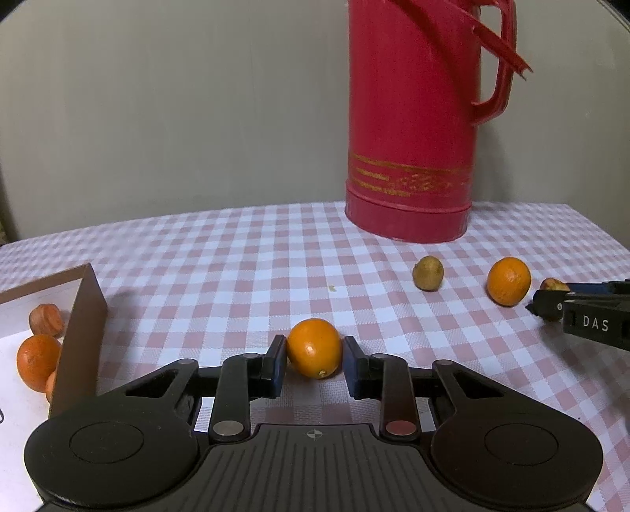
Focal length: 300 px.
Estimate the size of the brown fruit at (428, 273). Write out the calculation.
Actual span: about 2.8 cm
Edge pixels: (428, 255), (428, 291)
Span in pixels = 291 - 255 = 36 px
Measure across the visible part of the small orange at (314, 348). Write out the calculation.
Actual span: about 3.1 cm
Edge pixels: (314, 318), (314, 378)
Span in pixels = 378 - 318 = 60 px
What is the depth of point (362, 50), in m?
0.223
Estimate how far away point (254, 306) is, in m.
0.216
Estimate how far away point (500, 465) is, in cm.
4.2
